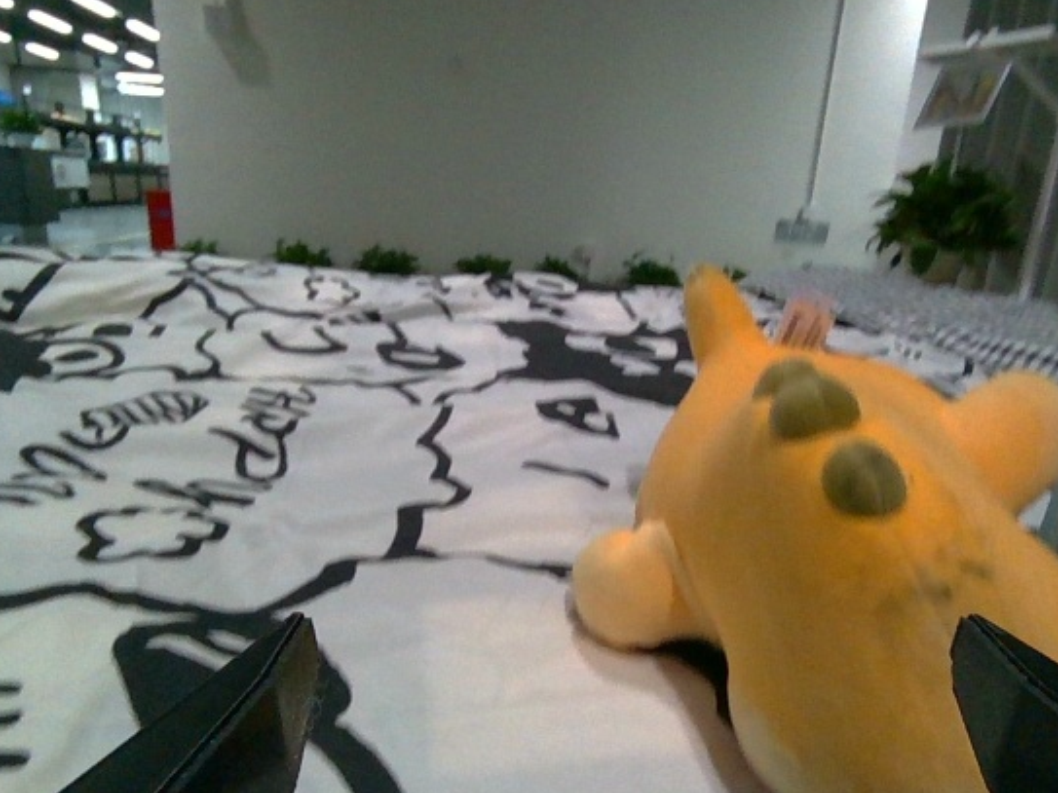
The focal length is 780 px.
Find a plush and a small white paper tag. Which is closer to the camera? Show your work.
Plush: pixel (827, 509), depth ≈ 17.8 cm
Small white paper tag: pixel (805, 324), depth ≈ 34.9 cm
Comparison: 17.8 < 34.9
Closer to the camera: plush
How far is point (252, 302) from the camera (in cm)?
84.9
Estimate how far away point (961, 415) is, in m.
0.264
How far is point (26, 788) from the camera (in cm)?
20.7
